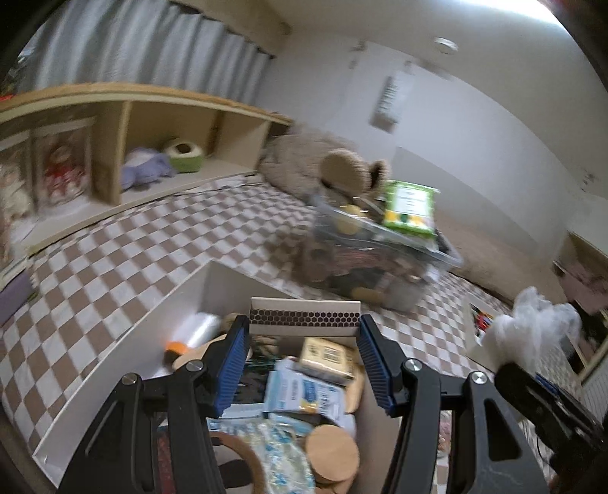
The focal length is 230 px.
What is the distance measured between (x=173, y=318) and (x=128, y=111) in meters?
0.439

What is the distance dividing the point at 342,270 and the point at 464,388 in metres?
0.453

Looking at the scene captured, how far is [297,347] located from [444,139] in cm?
126.1

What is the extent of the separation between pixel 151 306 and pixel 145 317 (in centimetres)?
16.2

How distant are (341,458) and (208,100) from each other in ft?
2.590

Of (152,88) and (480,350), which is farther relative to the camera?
(480,350)

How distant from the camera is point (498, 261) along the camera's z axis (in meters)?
0.810

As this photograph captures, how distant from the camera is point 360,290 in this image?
53.7 cm

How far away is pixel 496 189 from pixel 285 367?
1.432m

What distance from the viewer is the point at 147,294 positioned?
12.29 inches

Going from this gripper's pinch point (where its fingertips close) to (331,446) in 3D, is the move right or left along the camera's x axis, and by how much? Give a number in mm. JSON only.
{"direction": "right", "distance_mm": 30}

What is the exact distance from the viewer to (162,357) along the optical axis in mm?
229

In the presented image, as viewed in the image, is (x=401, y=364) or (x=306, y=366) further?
(x=306, y=366)

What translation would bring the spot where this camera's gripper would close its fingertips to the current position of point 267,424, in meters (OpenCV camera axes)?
(-0.032, 0.118, 0.046)

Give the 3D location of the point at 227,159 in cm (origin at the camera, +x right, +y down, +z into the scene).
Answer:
(-35.5, -48.6, 100.6)

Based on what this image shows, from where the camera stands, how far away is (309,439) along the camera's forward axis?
0.173 m

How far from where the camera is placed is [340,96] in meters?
1.030

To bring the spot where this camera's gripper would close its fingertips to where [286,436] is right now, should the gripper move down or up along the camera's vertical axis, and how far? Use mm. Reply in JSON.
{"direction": "down", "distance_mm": 127}

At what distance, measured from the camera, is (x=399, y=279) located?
1.667 ft

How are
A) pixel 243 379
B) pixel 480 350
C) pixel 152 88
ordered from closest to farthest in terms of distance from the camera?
pixel 243 379
pixel 152 88
pixel 480 350

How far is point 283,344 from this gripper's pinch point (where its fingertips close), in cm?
20.8

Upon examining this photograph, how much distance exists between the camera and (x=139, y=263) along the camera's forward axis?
0.351m

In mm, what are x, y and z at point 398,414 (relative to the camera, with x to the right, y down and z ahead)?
(34, 54, 63)

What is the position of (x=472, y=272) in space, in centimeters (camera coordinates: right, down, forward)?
(77.0, 5.2, 84.9)

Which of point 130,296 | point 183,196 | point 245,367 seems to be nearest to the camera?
point 245,367

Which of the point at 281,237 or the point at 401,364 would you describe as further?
the point at 281,237

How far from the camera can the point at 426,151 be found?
1017mm
